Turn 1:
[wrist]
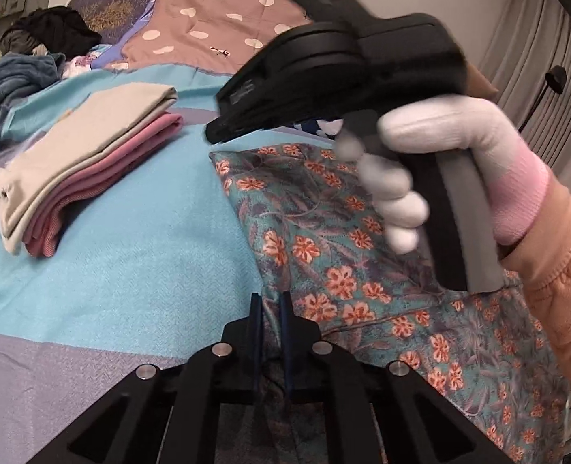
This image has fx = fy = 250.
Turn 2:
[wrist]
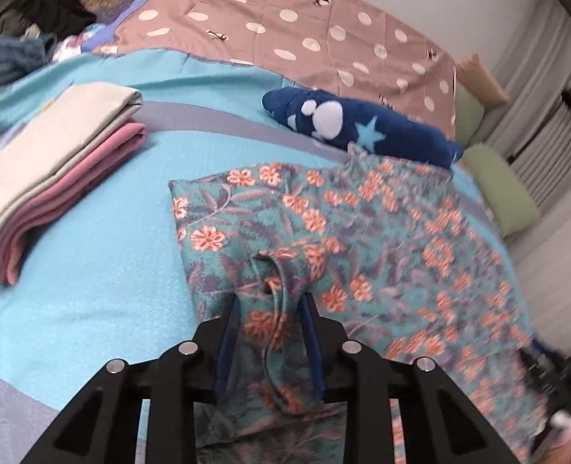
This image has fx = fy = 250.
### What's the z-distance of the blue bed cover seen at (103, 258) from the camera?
Along the camera's viewing axis, the blue bed cover seen at (103, 258) is 121 mm out.

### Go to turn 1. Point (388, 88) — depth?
The camera is separated from point (388, 88) by 66 mm.

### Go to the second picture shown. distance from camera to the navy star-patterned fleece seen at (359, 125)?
The estimated depth of the navy star-patterned fleece seen at (359, 125) from the camera is 339 mm.

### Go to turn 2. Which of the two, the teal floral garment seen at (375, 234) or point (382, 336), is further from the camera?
Given the teal floral garment seen at (375, 234) and point (382, 336), the farther one from the lens is the teal floral garment seen at (375, 234).

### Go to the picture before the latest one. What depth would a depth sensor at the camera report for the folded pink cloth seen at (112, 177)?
The distance from the camera to the folded pink cloth seen at (112, 177) is 184 mm.

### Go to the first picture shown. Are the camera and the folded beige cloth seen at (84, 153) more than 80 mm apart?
Yes

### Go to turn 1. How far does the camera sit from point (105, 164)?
Point (105, 164) is at a depth of 168 mm.

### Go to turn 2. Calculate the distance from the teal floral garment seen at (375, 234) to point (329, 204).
The real-world distance between the teal floral garment seen at (375, 234) and point (329, 204) is approximately 47 mm.

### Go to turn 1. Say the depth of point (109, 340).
The depth of point (109, 340) is 91 mm.

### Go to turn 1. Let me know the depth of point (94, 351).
As far as I can tell, point (94, 351) is 85 mm from the camera.

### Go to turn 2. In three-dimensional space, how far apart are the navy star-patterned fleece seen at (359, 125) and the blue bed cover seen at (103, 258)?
Measured point to point, the navy star-patterned fleece seen at (359, 125) and the blue bed cover seen at (103, 258) are 357 mm apart.

